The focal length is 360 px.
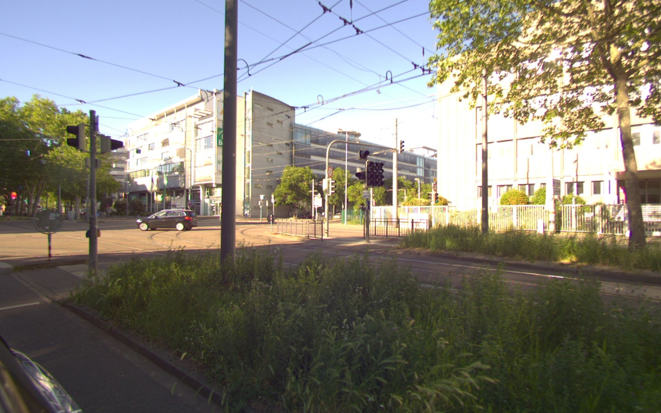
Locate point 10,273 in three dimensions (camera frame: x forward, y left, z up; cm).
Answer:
(850, 758, -154)

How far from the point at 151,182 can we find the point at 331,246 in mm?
73005

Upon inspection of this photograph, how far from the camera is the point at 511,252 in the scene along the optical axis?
36.2ft

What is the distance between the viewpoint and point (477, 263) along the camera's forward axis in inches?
404

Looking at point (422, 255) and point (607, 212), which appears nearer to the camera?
point (422, 255)

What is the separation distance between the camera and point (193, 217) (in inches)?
1090

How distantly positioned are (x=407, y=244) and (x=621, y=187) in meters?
34.0

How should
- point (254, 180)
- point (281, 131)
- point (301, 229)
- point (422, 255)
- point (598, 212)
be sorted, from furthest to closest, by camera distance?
point (281, 131) → point (254, 180) → point (598, 212) → point (301, 229) → point (422, 255)

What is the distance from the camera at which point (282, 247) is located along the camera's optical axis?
1523 cm

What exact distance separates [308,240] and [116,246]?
334 inches

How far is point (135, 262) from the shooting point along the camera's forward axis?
1057 cm

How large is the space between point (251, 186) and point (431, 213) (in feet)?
155

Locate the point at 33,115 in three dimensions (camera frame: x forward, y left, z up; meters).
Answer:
(67.63, 56.37, 16.80)

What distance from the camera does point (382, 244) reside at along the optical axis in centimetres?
1507

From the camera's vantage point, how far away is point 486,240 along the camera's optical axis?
11.9m

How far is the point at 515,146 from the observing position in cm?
4244

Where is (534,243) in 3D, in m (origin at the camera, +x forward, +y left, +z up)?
(10.96, -6.23, -1.08)

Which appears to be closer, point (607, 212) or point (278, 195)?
point (607, 212)

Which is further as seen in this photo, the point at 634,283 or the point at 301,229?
the point at 301,229

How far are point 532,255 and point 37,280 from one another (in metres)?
12.3

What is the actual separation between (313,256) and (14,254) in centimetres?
1042

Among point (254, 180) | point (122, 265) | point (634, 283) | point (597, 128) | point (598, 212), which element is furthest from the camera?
point (254, 180)

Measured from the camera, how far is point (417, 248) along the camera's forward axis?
13399mm
